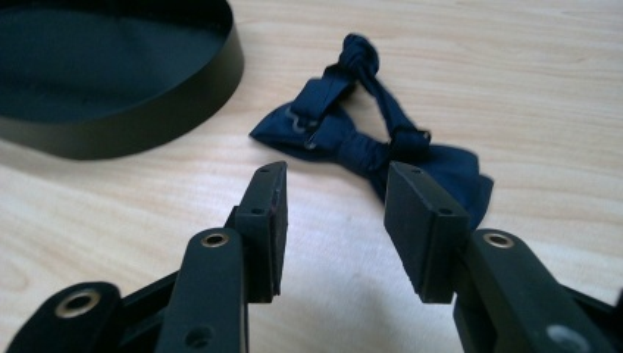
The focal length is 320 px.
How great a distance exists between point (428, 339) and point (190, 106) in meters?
0.158

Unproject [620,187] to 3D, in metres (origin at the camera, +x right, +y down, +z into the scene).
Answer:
(0.143, 0.005, 0.146)

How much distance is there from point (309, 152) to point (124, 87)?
14.4 cm

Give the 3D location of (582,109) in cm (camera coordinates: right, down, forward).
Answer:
(15.2, -3.7, 17.7)

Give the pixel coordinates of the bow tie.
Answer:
(360, 138)

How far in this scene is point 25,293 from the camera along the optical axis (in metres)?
0.135

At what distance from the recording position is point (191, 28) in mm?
253

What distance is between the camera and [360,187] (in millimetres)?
155

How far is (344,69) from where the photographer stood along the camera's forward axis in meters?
0.169

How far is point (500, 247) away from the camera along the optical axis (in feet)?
0.212

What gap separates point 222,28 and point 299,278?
205 mm

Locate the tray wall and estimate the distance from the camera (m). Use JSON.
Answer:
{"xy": [147, 125], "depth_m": 0.167}

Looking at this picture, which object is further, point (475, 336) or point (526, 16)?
point (526, 16)

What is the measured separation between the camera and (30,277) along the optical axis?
14.0 cm

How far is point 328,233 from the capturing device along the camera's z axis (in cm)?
14.2

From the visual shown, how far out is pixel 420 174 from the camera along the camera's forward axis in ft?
0.302

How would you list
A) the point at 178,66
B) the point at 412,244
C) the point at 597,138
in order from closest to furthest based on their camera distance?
the point at 412,244
the point at 597,138
the point at 178,66

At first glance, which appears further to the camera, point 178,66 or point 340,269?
point 178,66

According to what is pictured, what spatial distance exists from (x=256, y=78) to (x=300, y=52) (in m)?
0.041
